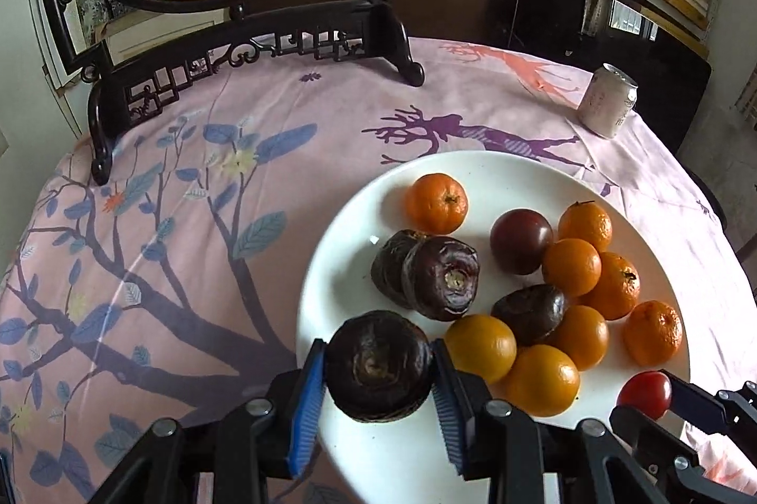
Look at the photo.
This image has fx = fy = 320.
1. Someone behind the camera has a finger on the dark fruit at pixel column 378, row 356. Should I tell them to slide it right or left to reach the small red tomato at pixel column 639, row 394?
right
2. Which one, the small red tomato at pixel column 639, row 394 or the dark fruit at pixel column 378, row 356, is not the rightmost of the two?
the dark fruit
